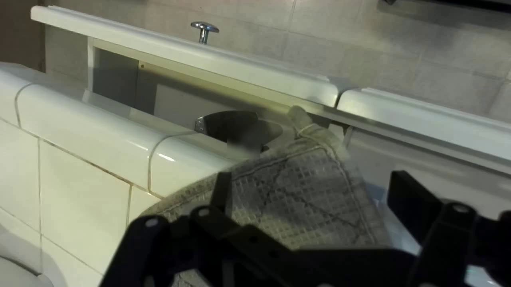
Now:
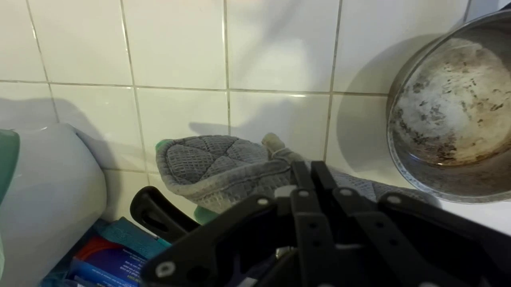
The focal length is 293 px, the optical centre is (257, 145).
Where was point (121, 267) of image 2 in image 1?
out of view
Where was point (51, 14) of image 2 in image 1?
[54, 172]
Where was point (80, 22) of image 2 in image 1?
[79, 194]
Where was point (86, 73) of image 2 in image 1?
[72, 241]
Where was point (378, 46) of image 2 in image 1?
out of view
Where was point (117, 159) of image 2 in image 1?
out of view
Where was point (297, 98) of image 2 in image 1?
out of view
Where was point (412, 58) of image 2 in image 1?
out of view
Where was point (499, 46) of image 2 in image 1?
out of view
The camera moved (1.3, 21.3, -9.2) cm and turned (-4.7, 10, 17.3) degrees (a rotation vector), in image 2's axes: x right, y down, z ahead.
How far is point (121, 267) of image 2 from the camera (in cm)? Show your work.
Match in image 1: out of view, so can't triangulate
Depth by eye ~ 39.6 cm
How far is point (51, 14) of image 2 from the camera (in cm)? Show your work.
Match in image 1: (54, 172)
Lens distortion: small
Without the rotation = (54, 172) rotated by (4.7, -10, -17.3) degrees = (-11, 226)
Shift in y = 226 - 14 = 212 px
Pixels from centre = 226 - 145 = 81 px
Depth = (focal length * move down - pixels from centre * move ahead) / shift = (293 * 21.3 - 81 * (-9.2)) / 212 = (6240.9 - (-745.2)) / 212 = 6986.1 / 212 = 33.0 cm
